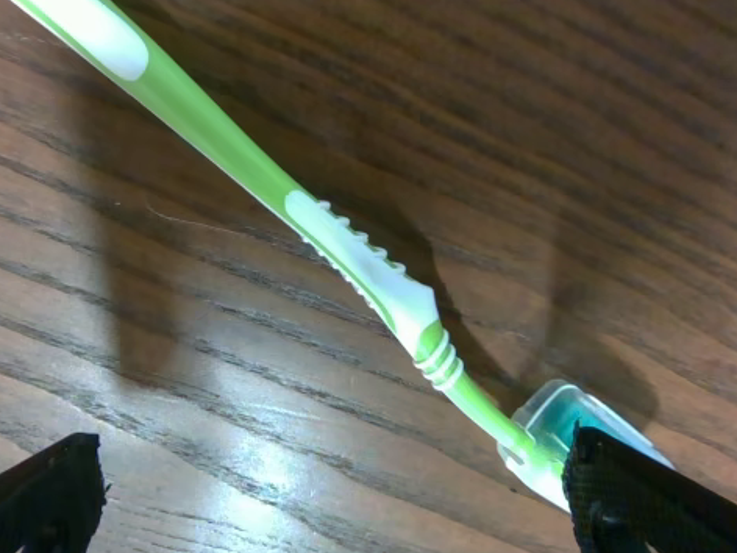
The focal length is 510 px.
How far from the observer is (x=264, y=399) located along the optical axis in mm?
115

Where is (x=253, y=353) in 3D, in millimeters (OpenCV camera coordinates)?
(-26, 17, 111)

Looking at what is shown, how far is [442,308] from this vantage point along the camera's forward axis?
114 mm

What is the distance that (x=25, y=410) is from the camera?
108 mm

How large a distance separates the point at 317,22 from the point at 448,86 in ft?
0.089

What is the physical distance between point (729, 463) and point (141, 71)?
0.166m

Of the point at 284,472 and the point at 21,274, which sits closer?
the point at 21,274

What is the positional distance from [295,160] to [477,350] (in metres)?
0.059

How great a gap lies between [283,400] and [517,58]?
8.6cm

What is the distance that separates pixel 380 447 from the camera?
12.4cm

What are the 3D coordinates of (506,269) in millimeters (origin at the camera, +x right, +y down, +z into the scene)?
(30, -1, 112)

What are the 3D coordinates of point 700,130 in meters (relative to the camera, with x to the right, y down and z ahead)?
(0.067, -0.030, 0.108)

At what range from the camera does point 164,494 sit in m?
0.120

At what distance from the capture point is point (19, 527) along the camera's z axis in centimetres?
6.7

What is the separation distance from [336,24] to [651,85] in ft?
0.206

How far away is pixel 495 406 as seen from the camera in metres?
0.117

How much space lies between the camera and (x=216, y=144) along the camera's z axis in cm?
8.7

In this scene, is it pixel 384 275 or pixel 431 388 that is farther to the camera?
pixel 431 388

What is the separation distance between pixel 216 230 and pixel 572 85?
2.97 inches

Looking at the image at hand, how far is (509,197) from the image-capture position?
0.107 meters
